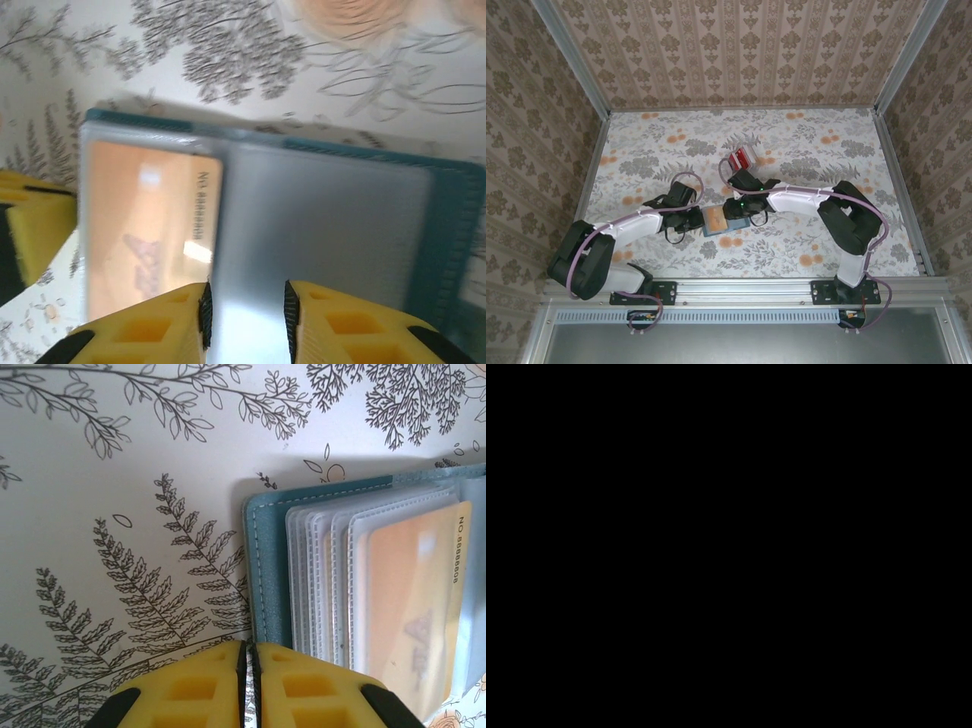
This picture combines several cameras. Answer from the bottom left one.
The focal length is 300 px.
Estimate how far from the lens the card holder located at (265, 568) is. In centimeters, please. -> 8.9 cm
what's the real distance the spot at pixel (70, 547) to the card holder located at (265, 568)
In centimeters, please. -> 5.3 cm
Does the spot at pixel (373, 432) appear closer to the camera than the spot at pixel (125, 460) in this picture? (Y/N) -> N
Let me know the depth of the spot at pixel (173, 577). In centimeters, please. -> 8.5 cm
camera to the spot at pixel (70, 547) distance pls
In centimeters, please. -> 7.3 cm
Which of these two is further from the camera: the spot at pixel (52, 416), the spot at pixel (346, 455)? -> The spot at pixel (346, 455)
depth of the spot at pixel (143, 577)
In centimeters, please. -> 8.2 cm
